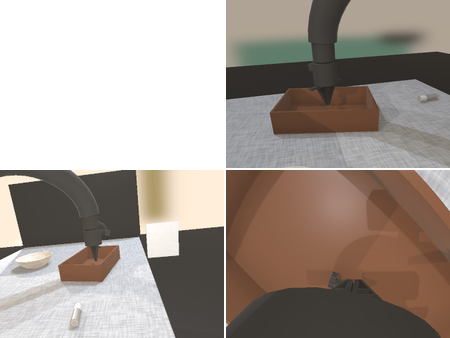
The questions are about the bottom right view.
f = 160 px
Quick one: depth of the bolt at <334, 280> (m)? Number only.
0.126
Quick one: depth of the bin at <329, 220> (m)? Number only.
0.127
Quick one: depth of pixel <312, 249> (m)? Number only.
0.136
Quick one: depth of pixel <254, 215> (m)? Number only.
0.138
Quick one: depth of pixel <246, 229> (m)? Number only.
0.143
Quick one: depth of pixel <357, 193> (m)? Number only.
0.117
